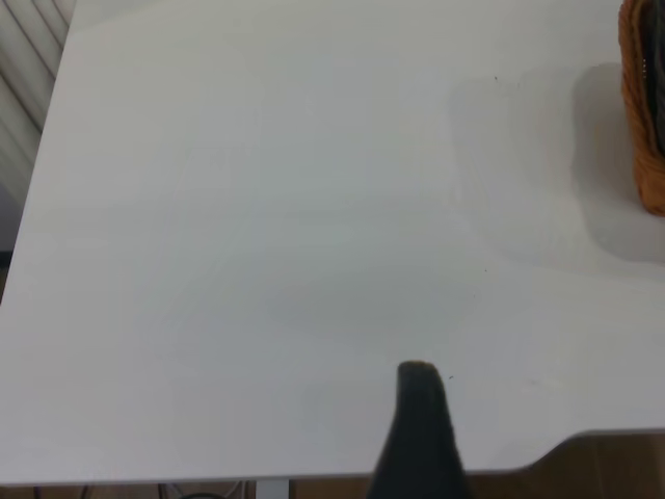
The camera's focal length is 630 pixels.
How far away does the point at (195, 187) sit from the point where this was shot in cm? Round it. Number only. 57
Let me know the depth of the point at (552, 257). (Unit: cm) Round it. Number only. 52
I'm checking: the point at (428, 232) further than 24 cm from the camera? (yes/no) Yes
quick q: the point at (240, 210) under 30 cm from the cam? (yes/no) No
Tell me the distance from the camera to the point at (241, 320). (Unit: cm) Round it. Number only. 51
How far is the point at (543, 359) away from the point at (240, 210) in cm? Round it. Number only. 28
Need the closer of the point at (543, 359) and the point at (579, 165) to the camera. point at (543, 359)
Distance of the point at (552, 257) relative to the point at (195, 187) in cm? Round it. Number only. 31
